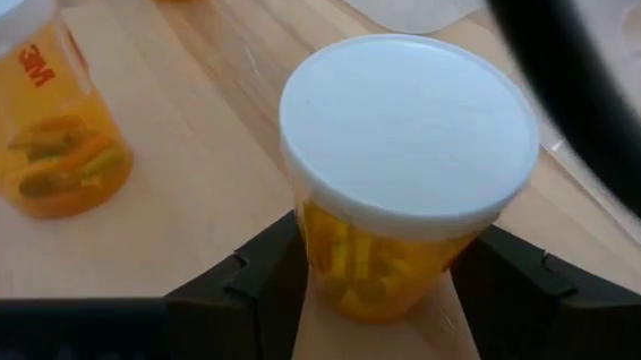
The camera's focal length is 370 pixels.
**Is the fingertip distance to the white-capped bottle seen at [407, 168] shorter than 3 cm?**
no

